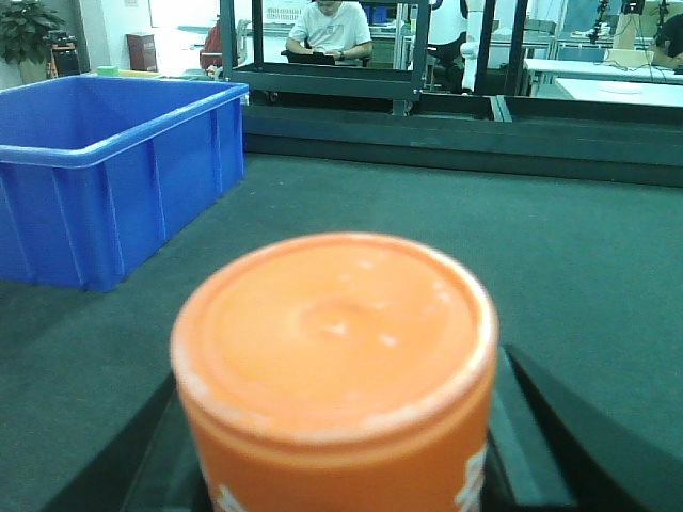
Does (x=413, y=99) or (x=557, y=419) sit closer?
(x=557, y=419)

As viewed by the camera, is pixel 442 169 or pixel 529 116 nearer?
pixel 442 169

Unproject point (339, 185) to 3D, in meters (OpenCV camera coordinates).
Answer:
(-0.005, -0.097, 0.970)

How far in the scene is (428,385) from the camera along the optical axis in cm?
7.1

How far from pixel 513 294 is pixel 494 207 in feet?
0.91

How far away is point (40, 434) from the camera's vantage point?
0.42 m

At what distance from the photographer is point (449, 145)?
1.05 m

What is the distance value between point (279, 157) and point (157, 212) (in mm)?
460

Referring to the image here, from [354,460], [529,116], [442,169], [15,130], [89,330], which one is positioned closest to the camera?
[354,460]

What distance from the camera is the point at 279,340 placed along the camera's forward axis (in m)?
0.08

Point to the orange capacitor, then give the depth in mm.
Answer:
[336,332], 81 mm

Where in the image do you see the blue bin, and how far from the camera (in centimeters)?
(108, 160), 57.6 centimeters

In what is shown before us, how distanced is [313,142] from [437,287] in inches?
41.15

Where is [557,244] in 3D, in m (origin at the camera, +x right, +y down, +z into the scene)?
(0.306, 0.010, 0.759)

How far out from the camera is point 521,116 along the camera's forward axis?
1.75m

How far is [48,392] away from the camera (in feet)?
1.53

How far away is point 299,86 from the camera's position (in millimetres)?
1810

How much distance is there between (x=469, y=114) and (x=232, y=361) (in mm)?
1764

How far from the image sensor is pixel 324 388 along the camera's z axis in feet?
0.24
